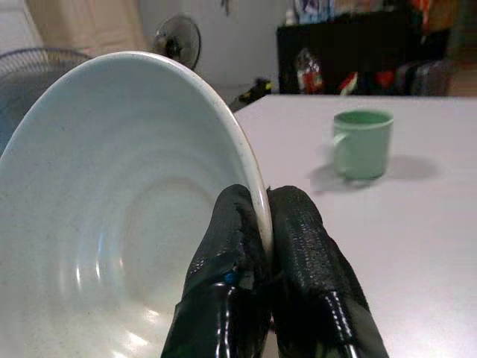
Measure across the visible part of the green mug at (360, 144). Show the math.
True size ≈ 7.0 cm
Edges: (334, 144), (389, 144)
Apparent size = 389 - 334 = 55 px
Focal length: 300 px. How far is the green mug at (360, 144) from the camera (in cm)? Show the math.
Depth = focal length × true size / apparent size = 300 × 7.0 / 55 = 38.2 cm
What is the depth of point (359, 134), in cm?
37.8
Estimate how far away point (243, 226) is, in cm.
6.7
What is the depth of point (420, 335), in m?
0.223
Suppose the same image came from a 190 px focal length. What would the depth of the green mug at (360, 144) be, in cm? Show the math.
Depth = focal length × true size / apparent size = 190 × 7.0 / 55 = 24.2 cm
